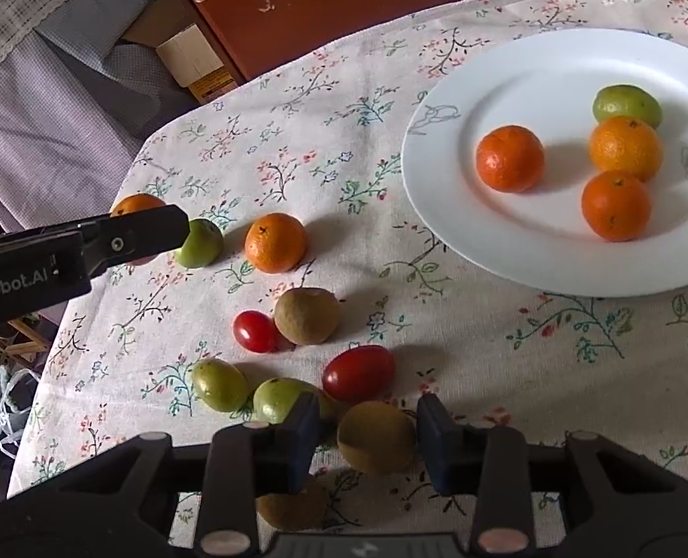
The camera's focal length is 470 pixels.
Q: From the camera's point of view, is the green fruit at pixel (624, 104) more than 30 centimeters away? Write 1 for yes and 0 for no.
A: 0
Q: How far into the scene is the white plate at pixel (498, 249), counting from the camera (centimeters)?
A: Approximately 19.1 centimeters.
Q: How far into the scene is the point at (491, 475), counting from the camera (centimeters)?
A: 7.4 centimeters or so.
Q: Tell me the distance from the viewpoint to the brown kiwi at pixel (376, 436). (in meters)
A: It's 0.137 meters away.
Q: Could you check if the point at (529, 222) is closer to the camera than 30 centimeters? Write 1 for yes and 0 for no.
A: 1
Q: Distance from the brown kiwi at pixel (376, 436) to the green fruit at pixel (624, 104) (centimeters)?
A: approx 18.9 centimeters
